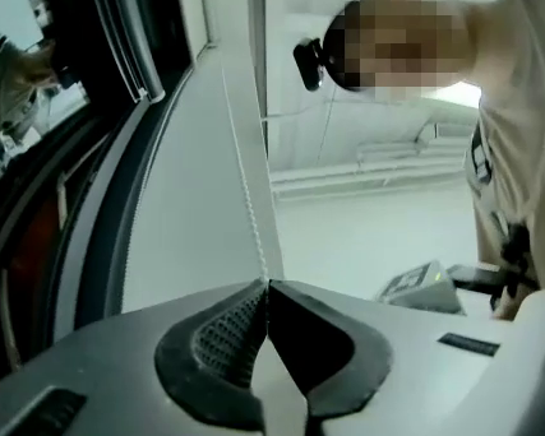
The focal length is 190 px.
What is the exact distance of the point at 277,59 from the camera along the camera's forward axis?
1.055 metres

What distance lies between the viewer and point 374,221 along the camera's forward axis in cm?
204.4

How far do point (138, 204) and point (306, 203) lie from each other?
2.019 meters

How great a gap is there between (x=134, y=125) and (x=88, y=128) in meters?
0.118

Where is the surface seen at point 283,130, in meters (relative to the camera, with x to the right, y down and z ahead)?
(0.115, -0.832, 1.715)

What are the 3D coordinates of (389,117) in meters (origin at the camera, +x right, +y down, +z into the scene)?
(1.245, -1.006, 1.674)

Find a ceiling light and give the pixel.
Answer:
(453,97)

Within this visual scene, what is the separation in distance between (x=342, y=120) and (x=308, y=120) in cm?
35.6

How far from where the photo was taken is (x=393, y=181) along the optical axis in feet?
7.059

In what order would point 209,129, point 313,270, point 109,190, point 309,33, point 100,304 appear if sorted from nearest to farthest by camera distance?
point 100,304 → point 109,190 → point 209,129 → point 309,33 → point 313,270

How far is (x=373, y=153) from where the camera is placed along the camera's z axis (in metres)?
1.936

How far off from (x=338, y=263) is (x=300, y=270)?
1.271ft

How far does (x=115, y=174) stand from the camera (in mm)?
289

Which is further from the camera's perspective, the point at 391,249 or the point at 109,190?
the point at 391,249

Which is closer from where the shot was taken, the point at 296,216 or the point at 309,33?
the point at 309,33

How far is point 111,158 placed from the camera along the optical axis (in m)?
0.267

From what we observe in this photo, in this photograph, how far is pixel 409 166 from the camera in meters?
1.886

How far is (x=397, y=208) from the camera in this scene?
2098 mm
